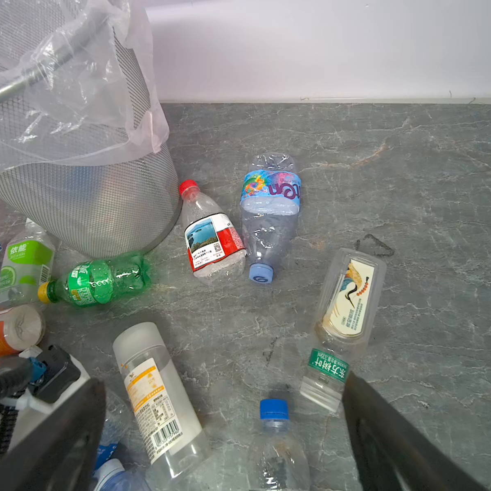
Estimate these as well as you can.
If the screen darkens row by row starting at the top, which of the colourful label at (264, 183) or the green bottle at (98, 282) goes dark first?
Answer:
the colourful label
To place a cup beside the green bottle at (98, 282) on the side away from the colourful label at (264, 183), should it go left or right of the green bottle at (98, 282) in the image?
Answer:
left
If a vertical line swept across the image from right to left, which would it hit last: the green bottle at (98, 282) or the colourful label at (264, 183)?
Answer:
the green bottle
